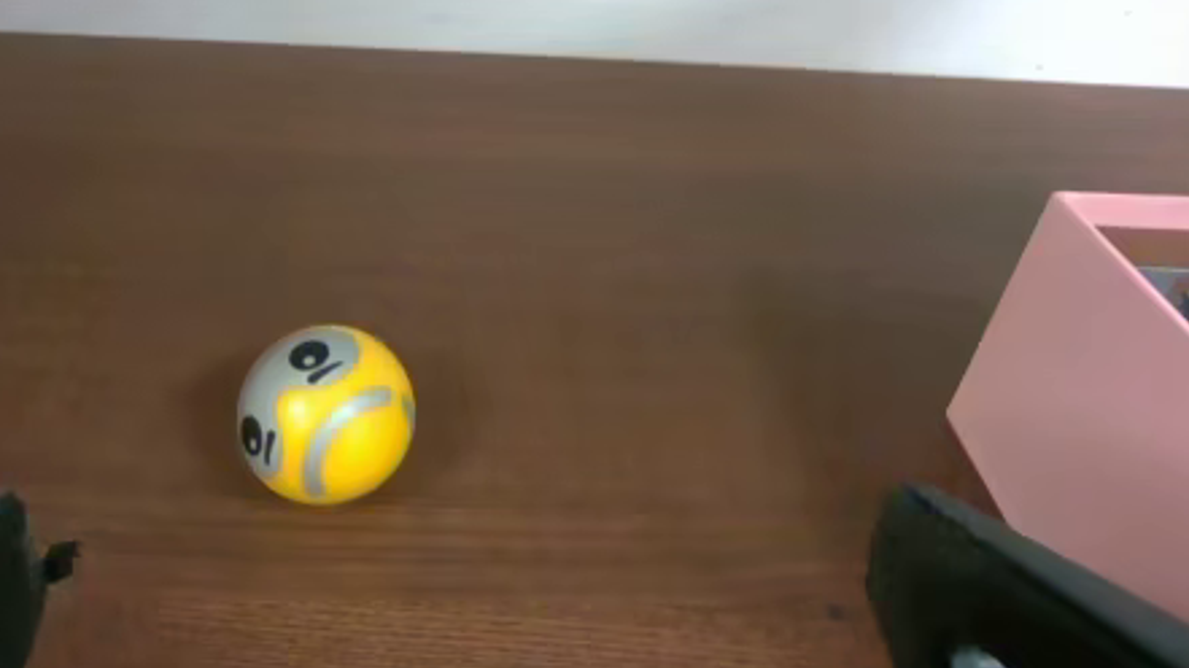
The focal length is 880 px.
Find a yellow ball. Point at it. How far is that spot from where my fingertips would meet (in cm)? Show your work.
Where the fingertips would meet: pixel (457, 535), depth ≈ 9.5 cm
Yellow ball: pixel (327, 397), depth ≈ 27.4 cm
Ahead = object depth - fingertip depth = 27.4 - 9.5 = 17.9 cm
Right of the fingertips ≈ -4.2 cm
Down from the fingertips ≈ 2.0 cm
Straight-line distance = sqrt(ahead^2 + right^2 + down^2) = sqrt(17.9^2 + (-4.2)^2 + 2.0^2) = 18.5 cm
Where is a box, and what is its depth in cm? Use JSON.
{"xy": [1147, 467], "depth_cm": 23.6}
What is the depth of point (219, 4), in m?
0.612
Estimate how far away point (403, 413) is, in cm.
29.1
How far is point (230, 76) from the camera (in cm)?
57.6
